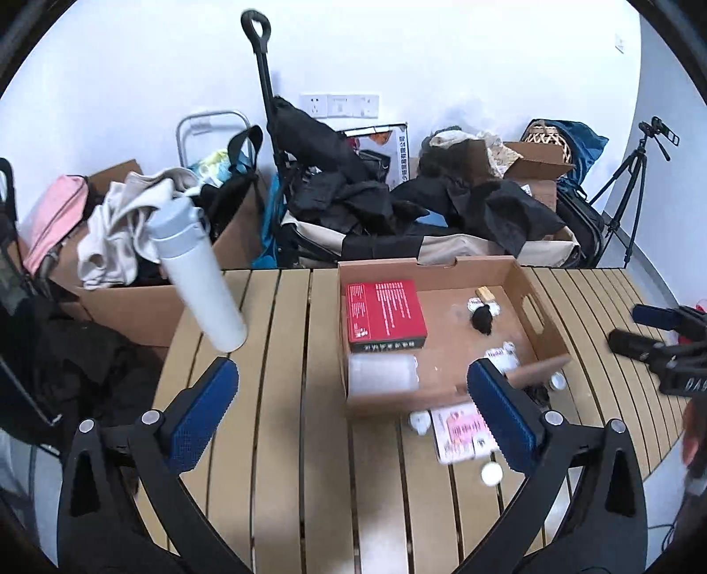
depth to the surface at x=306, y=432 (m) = 0.292
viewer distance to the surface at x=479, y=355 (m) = 0.361
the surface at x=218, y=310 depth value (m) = 0.317
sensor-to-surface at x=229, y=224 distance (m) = 0.592
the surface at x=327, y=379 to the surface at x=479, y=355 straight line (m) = 0.222
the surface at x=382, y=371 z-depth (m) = 0.308
